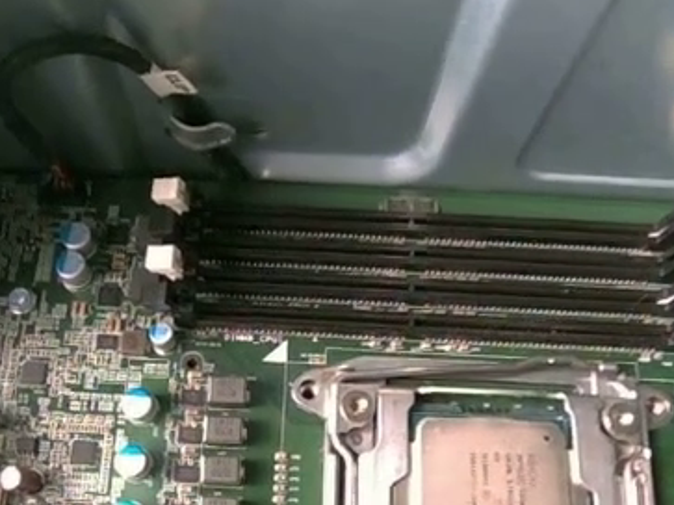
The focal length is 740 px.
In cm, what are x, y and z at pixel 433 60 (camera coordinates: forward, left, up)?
(17.8, -2.2, 4.5)

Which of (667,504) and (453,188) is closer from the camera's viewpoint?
(667,504)

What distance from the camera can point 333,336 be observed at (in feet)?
0.667

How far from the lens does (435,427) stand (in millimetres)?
187

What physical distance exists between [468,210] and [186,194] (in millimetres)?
82

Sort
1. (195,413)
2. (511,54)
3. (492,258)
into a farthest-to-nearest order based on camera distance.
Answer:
(492,258) → (195,413) → (511,54)

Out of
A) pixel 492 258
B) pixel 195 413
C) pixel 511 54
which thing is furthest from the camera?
pixel 492 258

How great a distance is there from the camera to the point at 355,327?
0.203 m

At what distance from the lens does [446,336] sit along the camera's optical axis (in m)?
0.204

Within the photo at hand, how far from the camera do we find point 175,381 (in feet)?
0.640

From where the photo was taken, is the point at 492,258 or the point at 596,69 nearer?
the point at 596,69

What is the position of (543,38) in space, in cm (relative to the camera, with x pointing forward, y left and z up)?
(16.6, -4.4, 4.6)

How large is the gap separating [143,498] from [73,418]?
0.029 metres

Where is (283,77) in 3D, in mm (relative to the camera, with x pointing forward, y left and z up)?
(185, 14, 43)

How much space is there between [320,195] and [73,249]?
7.3cm

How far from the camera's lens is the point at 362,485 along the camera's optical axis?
182mm

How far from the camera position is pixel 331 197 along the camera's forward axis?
0.220m

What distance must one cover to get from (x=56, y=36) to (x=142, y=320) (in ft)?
0.252

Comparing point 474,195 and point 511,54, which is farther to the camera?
point 474,195

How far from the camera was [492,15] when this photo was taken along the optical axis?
0.530 feet

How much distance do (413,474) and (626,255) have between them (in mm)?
90

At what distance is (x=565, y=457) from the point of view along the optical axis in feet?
0.613

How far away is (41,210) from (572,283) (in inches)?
6.09
